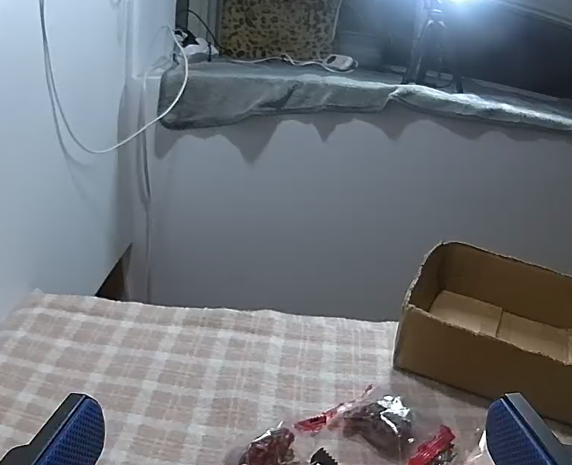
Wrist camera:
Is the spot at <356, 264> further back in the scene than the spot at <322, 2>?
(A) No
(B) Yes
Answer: A
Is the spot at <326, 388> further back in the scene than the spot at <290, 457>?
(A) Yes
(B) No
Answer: A
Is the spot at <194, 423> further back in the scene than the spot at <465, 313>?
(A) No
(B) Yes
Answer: A
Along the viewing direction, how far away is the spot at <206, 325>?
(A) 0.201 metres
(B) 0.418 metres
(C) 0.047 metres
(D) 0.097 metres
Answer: B
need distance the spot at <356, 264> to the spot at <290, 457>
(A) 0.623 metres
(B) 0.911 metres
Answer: A
